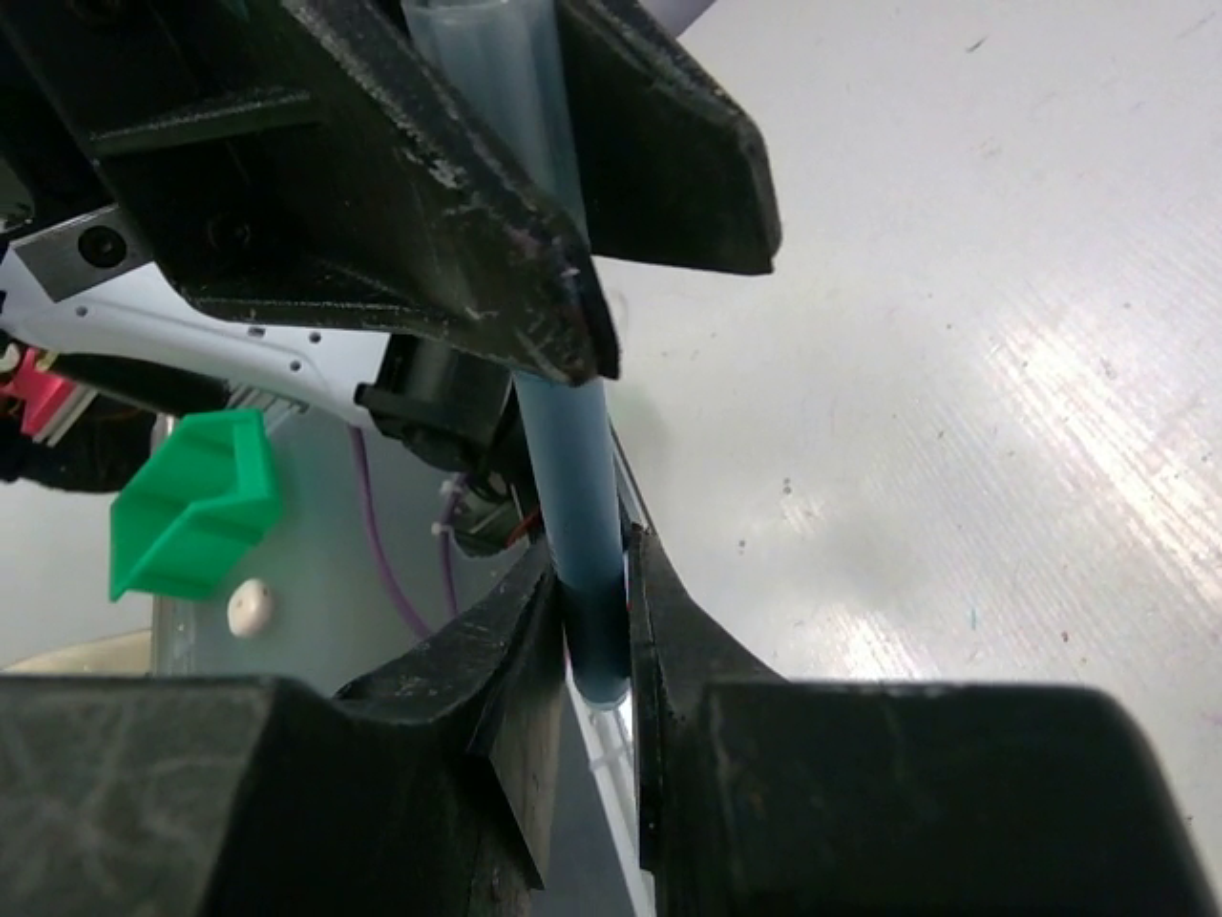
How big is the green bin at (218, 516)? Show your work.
Physical size ~ 18.1 cm
Edge pixels: (196, 415), (196, 598)
Size in pixels = 598 - 415 = 183 px
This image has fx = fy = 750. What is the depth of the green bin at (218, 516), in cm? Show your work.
Depth = focal length * physical size / size in pixels = 750 * 18.1 / 183 = 74.2 cm
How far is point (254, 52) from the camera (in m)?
0.08
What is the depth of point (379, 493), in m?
0.64
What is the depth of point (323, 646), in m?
0.61
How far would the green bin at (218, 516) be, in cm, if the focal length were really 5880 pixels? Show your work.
Depth = focal length * physical size / size in pixels = 5880 * 18.1 / 183 = 581.6 cm
